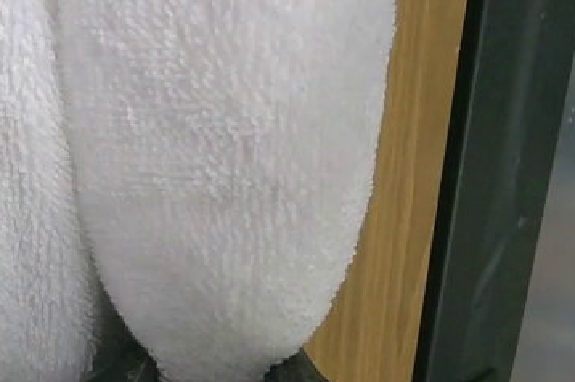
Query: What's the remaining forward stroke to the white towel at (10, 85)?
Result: 15 mm
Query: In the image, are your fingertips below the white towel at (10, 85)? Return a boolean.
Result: True
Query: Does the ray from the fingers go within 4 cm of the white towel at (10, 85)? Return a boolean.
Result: False
